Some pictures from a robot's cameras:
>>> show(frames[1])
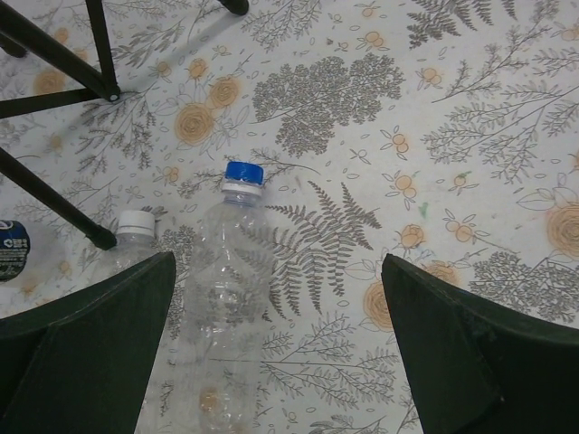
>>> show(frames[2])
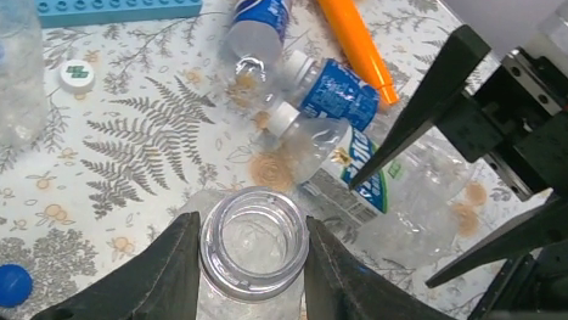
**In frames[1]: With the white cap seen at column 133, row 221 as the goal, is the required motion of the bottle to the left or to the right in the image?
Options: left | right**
left

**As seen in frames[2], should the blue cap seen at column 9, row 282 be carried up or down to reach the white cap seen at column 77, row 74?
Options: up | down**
up

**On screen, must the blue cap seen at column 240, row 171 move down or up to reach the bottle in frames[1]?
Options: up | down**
down

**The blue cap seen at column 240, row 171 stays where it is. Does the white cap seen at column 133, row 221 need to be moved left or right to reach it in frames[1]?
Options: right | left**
right

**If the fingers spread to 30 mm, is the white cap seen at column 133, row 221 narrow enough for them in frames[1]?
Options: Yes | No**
Yes

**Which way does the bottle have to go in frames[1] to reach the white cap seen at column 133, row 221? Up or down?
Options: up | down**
up

